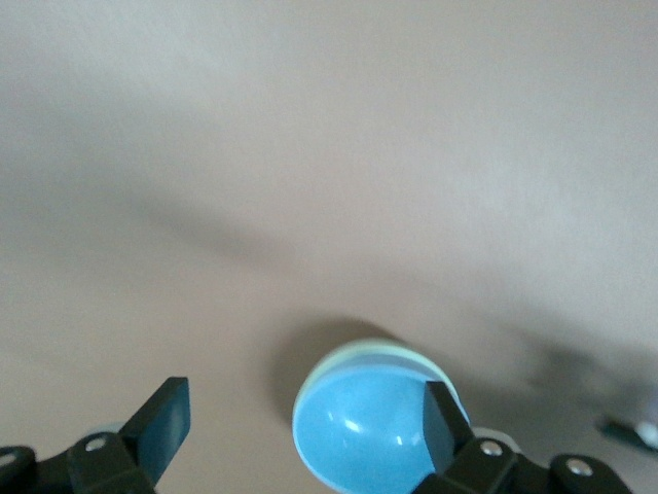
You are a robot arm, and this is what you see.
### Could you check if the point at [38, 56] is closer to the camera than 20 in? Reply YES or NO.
YES.

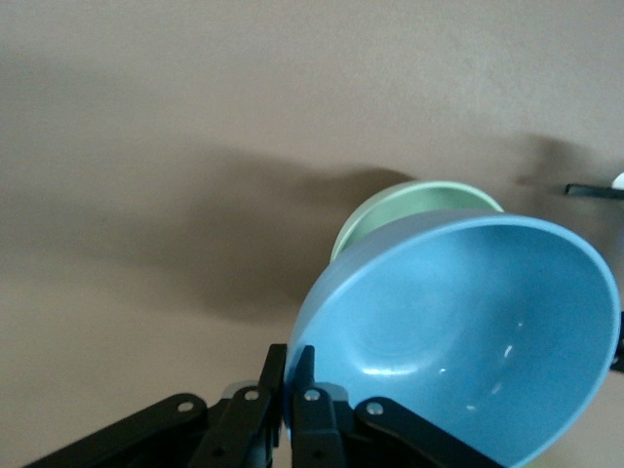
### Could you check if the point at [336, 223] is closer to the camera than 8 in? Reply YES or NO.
NO.

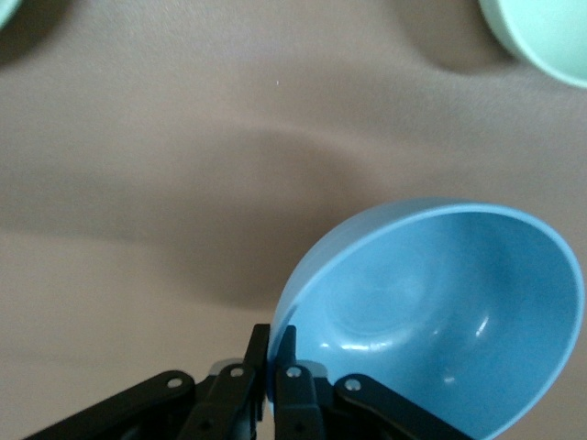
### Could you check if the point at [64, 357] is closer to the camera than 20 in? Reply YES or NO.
YES.

